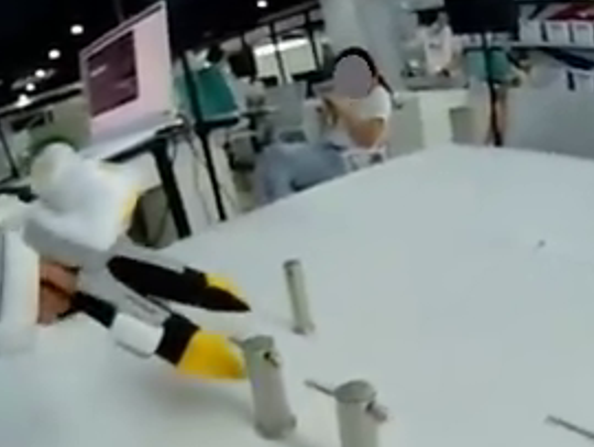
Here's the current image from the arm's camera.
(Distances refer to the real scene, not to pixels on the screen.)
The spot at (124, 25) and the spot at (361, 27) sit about 535.2cm from each other.
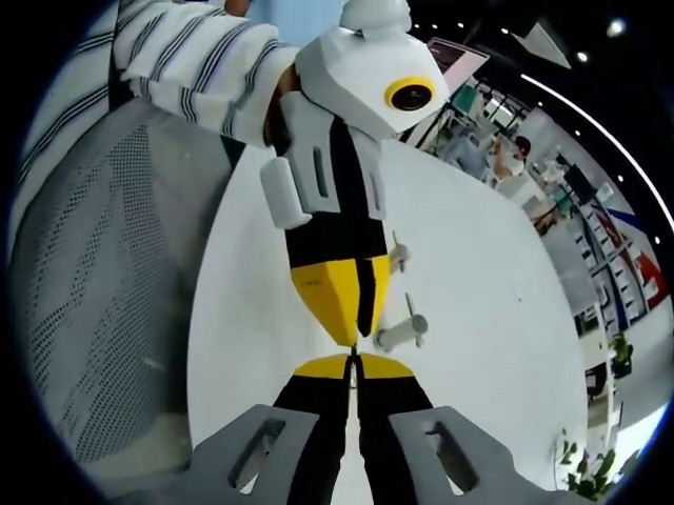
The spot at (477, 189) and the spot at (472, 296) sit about 47.0cm from each other.
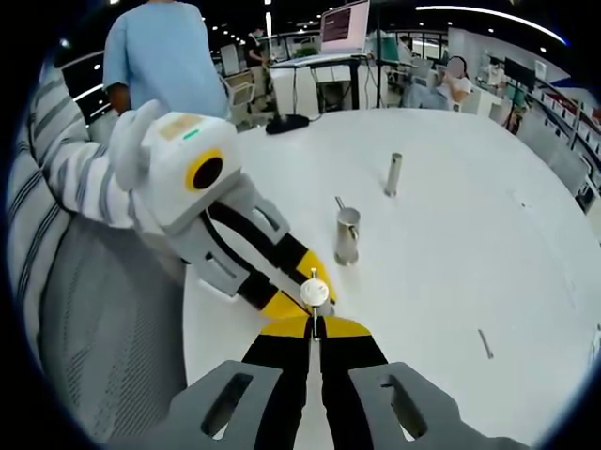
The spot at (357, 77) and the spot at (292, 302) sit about 91.4cm from each other.
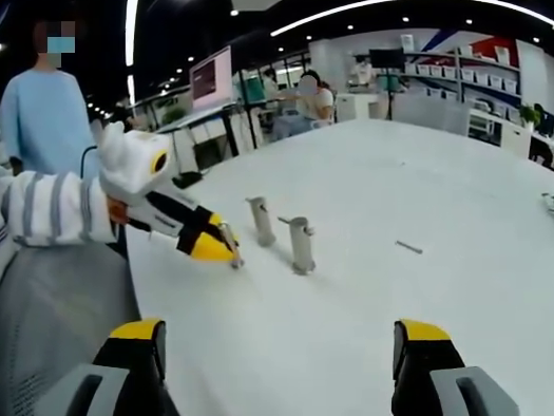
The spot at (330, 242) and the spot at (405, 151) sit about 45.6cm from each other.
